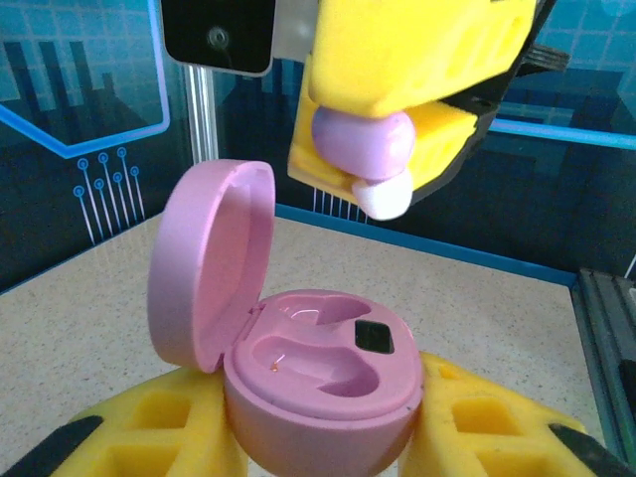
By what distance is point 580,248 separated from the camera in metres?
0.607

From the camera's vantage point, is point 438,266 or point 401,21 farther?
point 438,266

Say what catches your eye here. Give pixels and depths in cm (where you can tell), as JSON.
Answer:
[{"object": "lid", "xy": [211, 260]}, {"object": "purple bud", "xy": [358, 142], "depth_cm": 7.0}]

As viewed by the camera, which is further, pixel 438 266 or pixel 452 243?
pixel 452 243

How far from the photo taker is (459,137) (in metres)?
0.111

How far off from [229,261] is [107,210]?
66.4 cm

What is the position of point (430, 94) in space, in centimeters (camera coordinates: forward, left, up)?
(7.8, -2.3, 2.9)

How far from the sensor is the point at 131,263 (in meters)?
0.583

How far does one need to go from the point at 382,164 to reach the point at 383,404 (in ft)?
0.136

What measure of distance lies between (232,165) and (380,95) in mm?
29

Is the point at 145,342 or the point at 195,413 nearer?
the point at 195,413

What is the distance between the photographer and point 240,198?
0.299ft

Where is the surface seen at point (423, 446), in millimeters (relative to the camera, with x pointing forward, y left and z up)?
(60, -17, -33)

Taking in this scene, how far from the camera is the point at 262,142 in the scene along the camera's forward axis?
77.4 centimetres

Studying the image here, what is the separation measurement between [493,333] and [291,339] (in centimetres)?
47.0

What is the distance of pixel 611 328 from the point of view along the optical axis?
19.41 inches

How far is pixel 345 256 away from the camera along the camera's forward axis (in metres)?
0.626

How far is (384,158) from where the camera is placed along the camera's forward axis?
7.1 centimetres
